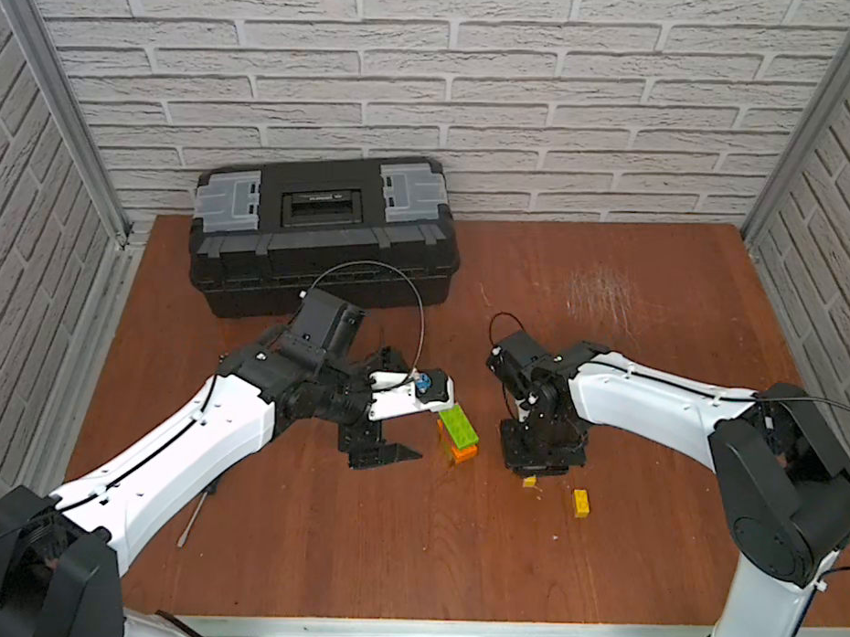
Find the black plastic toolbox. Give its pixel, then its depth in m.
(351, 232), 0.983 m
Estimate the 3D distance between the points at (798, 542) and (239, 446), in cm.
43.3
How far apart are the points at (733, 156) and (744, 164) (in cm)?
3.2
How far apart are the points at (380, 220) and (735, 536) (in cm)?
63.4
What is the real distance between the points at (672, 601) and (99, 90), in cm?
110.2
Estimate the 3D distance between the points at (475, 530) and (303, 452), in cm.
26.6
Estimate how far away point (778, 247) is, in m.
1.21
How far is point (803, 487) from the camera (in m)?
0.51
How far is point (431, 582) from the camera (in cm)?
84.8
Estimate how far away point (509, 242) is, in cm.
122.3
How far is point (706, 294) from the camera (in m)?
1.14
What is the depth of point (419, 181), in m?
1.05
